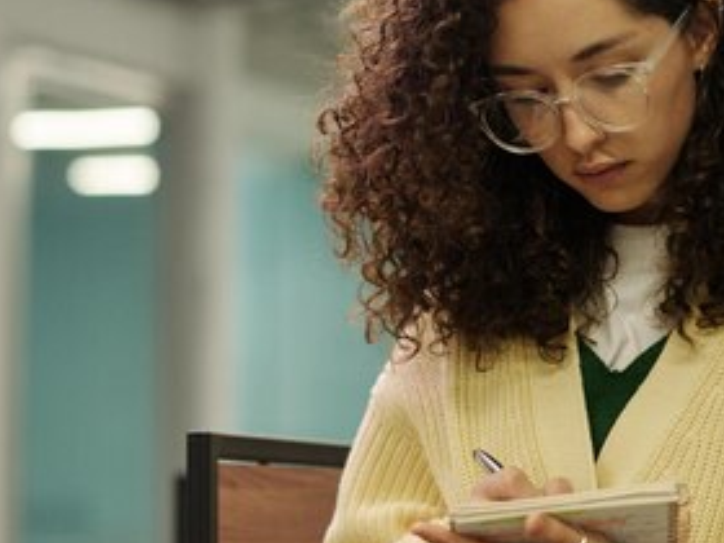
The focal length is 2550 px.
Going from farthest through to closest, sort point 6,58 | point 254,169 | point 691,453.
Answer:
point 254,169 → point 6,58 → point 691,453

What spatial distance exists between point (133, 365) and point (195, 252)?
0.39 m

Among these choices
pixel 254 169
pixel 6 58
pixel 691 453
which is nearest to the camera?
pixel 691 453

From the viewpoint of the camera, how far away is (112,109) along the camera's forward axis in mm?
7365

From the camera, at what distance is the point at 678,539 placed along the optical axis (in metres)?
1.57

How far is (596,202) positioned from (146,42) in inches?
228

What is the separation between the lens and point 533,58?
1.68 metres

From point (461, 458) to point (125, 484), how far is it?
226 inches

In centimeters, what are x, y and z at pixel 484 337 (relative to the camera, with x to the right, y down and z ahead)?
(8, 5, 177)

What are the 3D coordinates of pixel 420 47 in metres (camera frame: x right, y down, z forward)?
(0.04, -0.15, 1.74)

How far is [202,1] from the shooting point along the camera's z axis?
7.58 metres

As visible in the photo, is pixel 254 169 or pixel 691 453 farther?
pixel 254 169

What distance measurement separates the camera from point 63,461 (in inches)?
281

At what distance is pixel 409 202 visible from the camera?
1.80 m

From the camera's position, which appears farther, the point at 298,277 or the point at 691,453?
the point at 298,277

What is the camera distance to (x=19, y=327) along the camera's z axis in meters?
6.74

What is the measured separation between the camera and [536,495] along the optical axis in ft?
5.12

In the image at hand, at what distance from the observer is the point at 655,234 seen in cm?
175

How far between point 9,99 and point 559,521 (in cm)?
540

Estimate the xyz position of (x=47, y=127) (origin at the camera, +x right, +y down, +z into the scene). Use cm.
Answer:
(-87, -40, 707)

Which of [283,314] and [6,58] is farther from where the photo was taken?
[283,314]

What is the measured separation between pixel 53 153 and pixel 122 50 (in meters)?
0.39

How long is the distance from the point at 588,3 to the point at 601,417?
0.28 m
